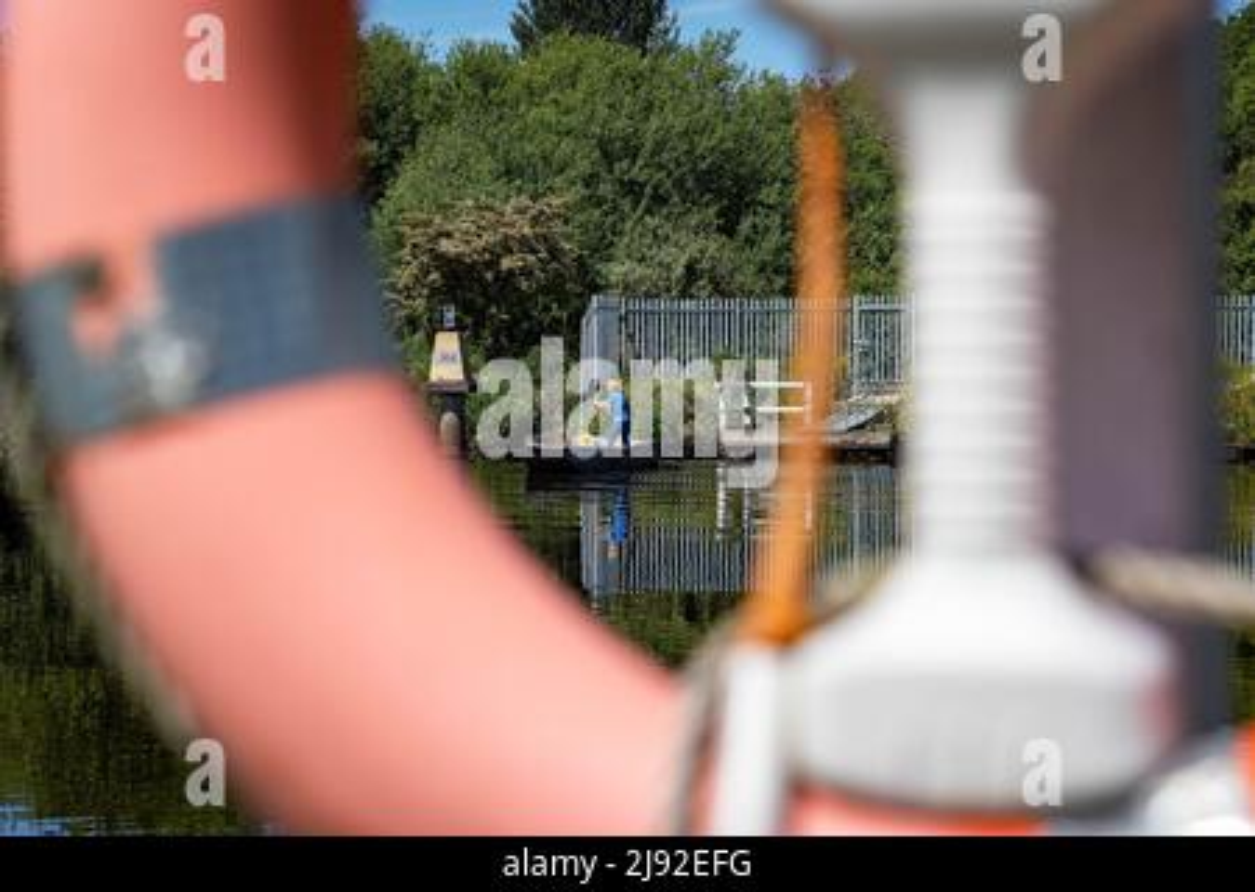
What does the safety equipment strap at (210,321) measure across?
5.3 cm.

What's the orange rope at (807,366)'s width?
1.2 cm.

Quick one: depth of the orange rope at (807,366)?
115.1 cm.

